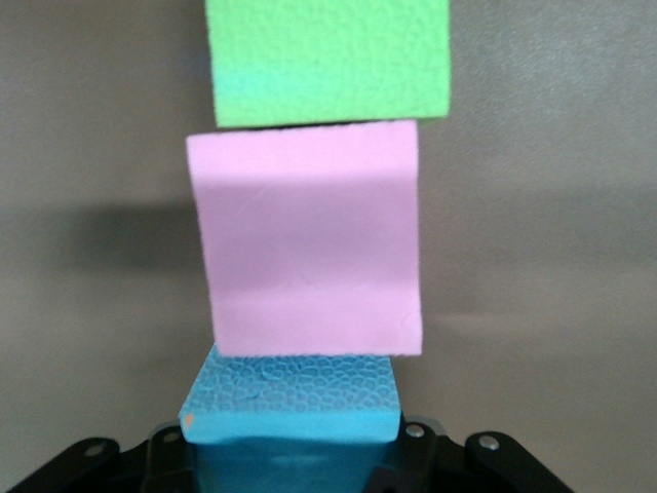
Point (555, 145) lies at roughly 0.148m from the camera.
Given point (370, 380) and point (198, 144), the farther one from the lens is point (370, 380).
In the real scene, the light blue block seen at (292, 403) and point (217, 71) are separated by 0.083m, point to point.
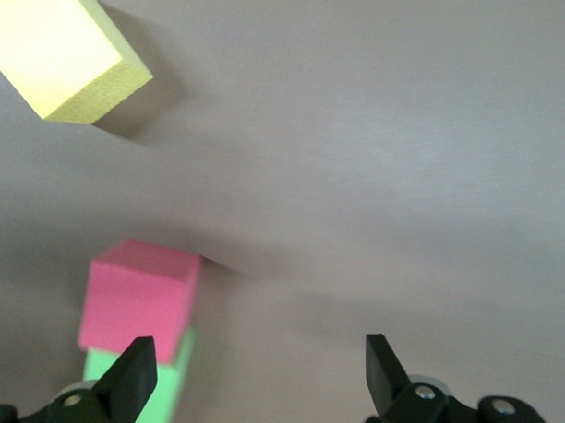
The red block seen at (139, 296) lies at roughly 0.218m from the camera.
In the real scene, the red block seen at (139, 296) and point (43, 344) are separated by 0.140m, point to point.
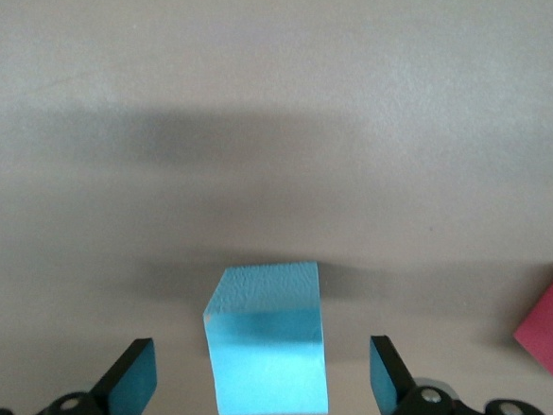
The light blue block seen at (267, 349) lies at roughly 0.174m from the camera.
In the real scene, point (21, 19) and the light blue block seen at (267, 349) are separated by 0.227m, point to point.
